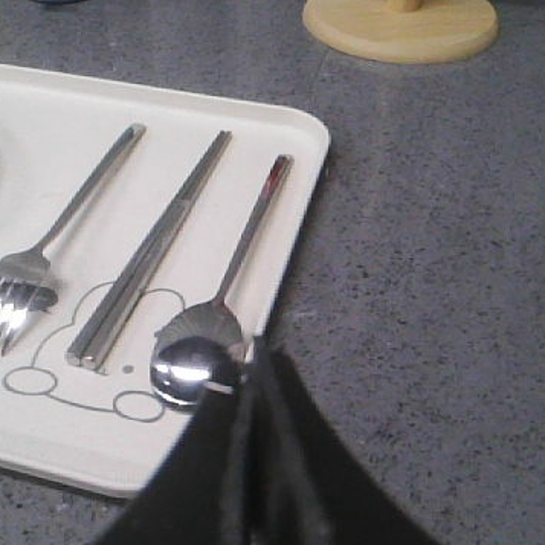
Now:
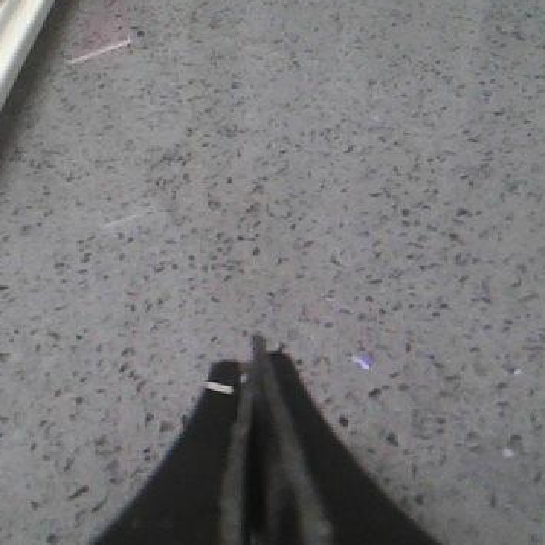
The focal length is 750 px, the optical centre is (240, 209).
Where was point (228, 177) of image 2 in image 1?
[428, 469]
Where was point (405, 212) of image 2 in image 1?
out of view
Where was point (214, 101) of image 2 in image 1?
[422, 375]
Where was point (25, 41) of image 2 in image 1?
[278, 285]
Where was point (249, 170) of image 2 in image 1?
[446, 466]
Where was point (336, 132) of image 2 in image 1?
[523, 441]
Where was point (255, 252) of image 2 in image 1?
out of view
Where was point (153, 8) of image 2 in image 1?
[377, 245]
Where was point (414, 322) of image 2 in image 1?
out of view
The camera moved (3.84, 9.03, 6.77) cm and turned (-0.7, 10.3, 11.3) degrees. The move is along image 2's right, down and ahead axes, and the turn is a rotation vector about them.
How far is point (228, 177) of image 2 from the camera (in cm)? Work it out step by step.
Match in image 1: (428, 469)
Lens distortion: small
Without the rotation = (428, 469) rotated by (0.7, -10.3, -11.3) degrees = (334, 423)
Shift in y = 423 - 177 = 246 px
Pixels from centre = 423 - 209 = 214 px
Depth = (focal length * move down - pixels from centre * move ahead) / shift = (750 * 9.03 - 214 * 6.77) / 246 = (6772.5 - 1448.78) / 246 = 5323.72 / 246 = 21.6 cm
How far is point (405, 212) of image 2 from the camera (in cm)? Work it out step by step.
Match in image 1: out of view, so can't triangulate
Depth ~ 20.2 cm
